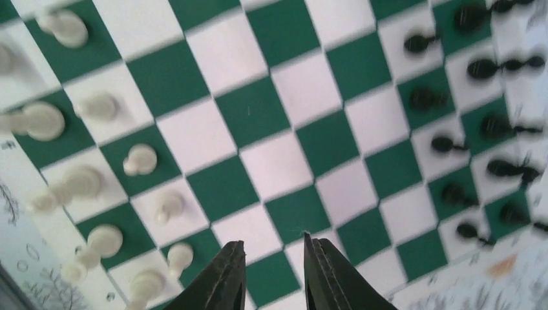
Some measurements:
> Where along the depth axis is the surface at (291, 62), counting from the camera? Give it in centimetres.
Approximately 16.8 centimetres.
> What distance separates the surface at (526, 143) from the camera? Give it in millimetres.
Approximately 201 millimetres.
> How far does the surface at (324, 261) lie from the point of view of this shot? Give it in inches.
Approximately 3.0 inches.
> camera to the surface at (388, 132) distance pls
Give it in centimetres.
Approximately 18.5 centimetres.
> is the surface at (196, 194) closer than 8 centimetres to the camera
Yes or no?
No.
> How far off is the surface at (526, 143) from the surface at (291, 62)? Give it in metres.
Approximately 0.183 metres.
